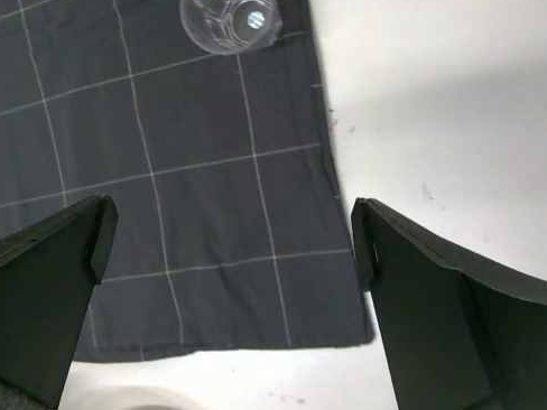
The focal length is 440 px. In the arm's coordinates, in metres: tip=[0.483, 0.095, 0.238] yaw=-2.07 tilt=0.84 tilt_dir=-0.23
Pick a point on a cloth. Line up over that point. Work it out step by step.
Cloth: at (57, 87)
Going straight down, the gripper lands at: (317, 157)
Error right in the picture: about -0.241 m
Error up in the picture: about 0.059 m
Picture right, in the arm's axes = (cos(yaw), sin(yaw)) = (cos(-2.07), sin(-2.07)) = (-0.479, -0.878)
Picture up, in the arm's axes = (-sin(yaw), cos(yaw)) = (0.878, -0.479)
Move = error right * picture right + error up * picture up = -0.241 * (-0.479, -0.878) + 0.059 * (0.878, -0.479) = (0.167, 0.183) m
Goal = tip + move = (0.483, 0.095) + (0.167, 0.183) = (0.650, 0.278) m
Distance to move = sqrt(0.167^2 + 0.183^2) = 0.248 m
Already lined up (within 0.02 m)? 0.248 >= 0.02, so no
